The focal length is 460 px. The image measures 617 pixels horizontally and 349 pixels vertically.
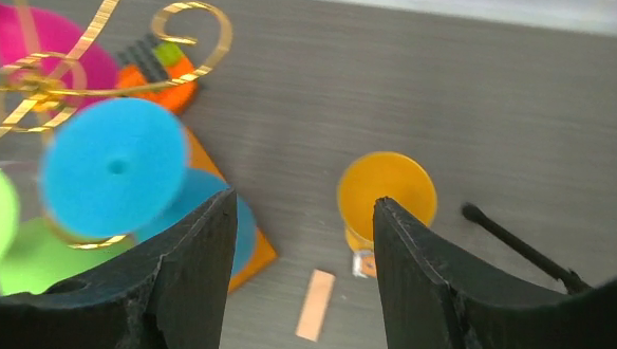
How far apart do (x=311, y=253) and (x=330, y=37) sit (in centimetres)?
30.9

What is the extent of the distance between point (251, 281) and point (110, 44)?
418 mm

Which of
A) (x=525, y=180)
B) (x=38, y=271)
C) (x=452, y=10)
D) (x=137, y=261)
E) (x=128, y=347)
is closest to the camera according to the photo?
(x=128, y=347)

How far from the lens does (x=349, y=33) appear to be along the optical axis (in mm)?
652

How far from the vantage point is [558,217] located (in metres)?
0.544

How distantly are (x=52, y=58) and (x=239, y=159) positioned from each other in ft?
1.050

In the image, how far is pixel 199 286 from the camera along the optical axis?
0.337 feet

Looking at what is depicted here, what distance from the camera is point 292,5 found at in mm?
676

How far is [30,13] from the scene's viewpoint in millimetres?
365

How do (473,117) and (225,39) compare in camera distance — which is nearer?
(473,117)

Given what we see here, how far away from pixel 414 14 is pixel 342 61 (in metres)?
0.131

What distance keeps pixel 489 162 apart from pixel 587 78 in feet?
0.605

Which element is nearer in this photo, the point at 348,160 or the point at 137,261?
the point at 137,261

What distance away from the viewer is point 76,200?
0.749ft

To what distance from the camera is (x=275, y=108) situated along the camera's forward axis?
0.623m

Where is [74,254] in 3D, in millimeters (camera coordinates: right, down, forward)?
(-159, 54, 312)

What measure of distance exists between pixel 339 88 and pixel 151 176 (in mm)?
429

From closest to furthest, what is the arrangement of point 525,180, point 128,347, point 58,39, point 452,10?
point 128,347, point 58,39, point 525,180, point 452,10

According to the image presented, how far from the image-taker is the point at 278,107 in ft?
2.043

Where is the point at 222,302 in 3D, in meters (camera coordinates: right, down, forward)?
(-0.024, 0.036, 0.129)

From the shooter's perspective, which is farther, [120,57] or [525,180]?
[120,57]

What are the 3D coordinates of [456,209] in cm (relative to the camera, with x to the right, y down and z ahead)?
(18.1, 4.3, 55.8)

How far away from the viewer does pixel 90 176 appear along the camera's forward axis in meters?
0.233
